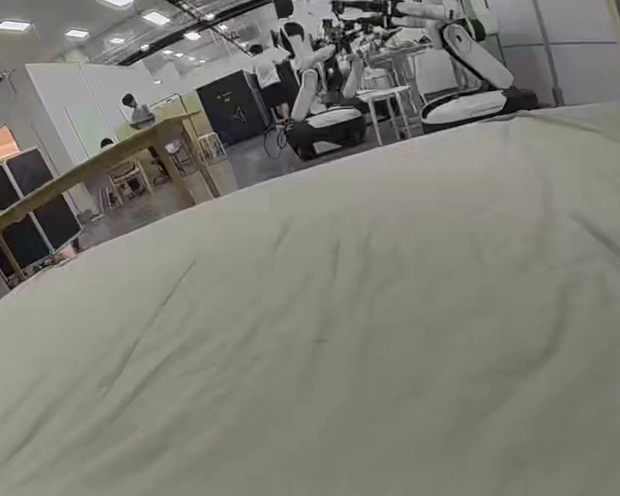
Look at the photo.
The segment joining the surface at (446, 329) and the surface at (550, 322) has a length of 0.075 m.
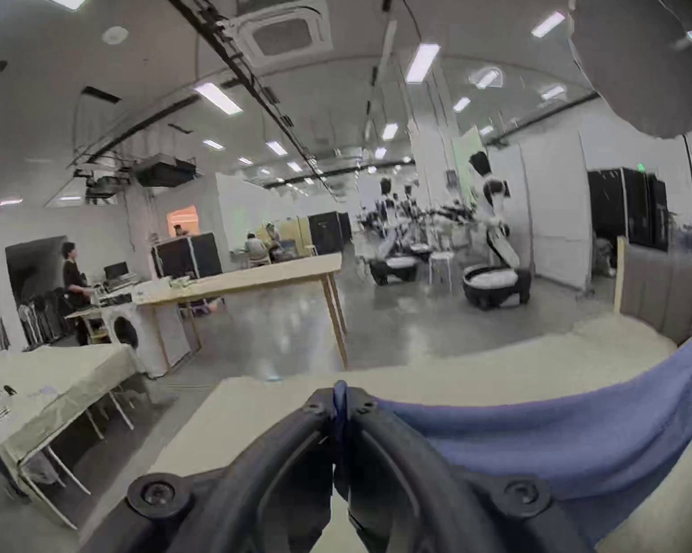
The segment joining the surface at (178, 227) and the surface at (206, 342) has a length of 5.341 m.
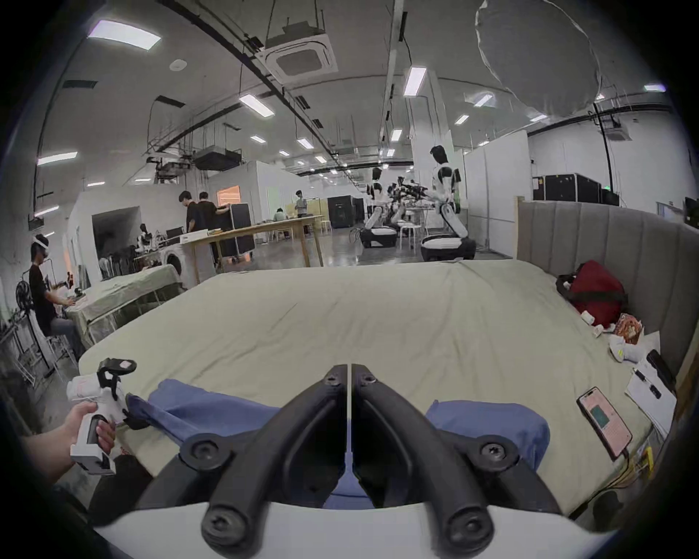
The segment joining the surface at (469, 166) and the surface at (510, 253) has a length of 1.820 m.
